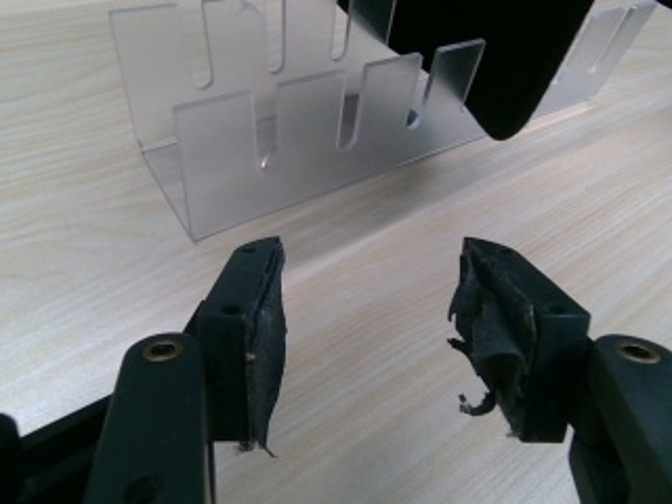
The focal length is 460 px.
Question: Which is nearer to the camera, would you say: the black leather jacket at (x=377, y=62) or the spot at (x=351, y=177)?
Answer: I can't see the black leather jacket here.

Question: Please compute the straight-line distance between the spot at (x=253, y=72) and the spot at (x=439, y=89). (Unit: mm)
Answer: about 91 millimeters

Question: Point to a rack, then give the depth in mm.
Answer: (x=236, y=135), 163 millimeters

